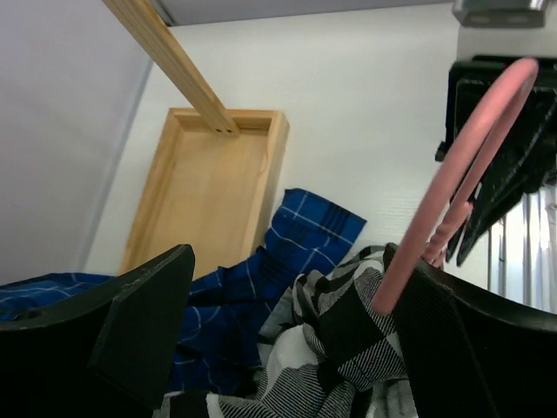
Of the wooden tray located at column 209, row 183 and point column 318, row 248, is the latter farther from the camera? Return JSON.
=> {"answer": false}
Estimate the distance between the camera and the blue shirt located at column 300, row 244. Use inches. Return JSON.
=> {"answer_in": 21.9}
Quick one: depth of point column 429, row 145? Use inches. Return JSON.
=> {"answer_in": 21.8}
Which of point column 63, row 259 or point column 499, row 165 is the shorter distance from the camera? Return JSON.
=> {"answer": "point column 499, row 165"}
